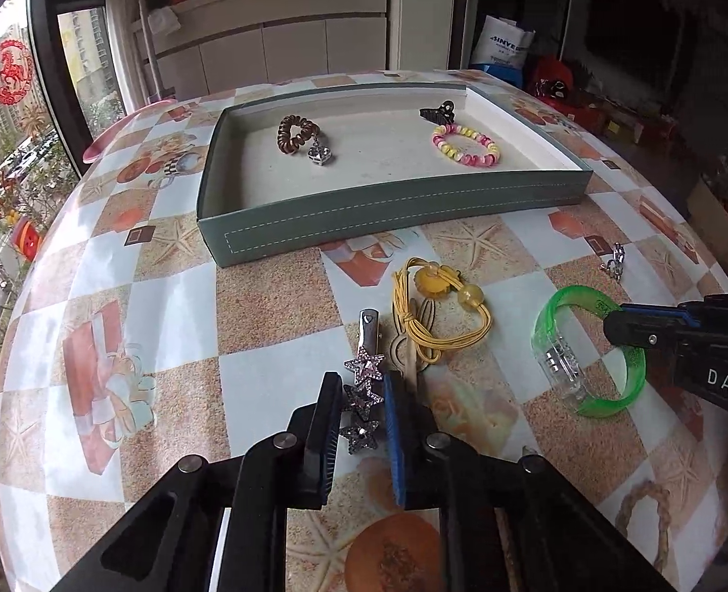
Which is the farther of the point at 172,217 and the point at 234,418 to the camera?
the point at 172,217

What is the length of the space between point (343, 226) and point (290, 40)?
1.439 m

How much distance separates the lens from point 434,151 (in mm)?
248

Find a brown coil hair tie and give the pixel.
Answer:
[296, 132]

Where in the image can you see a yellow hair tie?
(436, 308)

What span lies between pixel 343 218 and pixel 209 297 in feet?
0.284

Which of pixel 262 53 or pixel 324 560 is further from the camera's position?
pixel 262 53

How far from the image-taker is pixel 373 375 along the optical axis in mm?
125

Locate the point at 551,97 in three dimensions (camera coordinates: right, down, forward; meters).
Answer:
(1.121, -1.192, 1.334)

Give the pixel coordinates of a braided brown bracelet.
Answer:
[648, 511]

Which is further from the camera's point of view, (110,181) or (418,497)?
(110,181)

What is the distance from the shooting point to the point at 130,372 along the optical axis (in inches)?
5.00

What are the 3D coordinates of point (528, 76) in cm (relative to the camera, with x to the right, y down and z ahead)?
(101.7, -136.2, 137.7)

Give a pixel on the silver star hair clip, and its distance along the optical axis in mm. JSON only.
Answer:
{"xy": [364, 367], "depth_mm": 128}

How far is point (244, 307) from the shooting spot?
0.155 metres

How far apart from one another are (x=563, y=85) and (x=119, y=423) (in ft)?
7.641

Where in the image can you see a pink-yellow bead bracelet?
(465,145)

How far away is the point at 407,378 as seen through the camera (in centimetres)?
12.9

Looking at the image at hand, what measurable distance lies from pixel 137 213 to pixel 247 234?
14.1 centimetres

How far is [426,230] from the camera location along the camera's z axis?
7.48 inches

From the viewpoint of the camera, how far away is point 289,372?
0.134 meters

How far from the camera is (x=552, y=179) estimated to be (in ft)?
0.614

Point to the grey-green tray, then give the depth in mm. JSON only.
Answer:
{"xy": [385, 212], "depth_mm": 174}
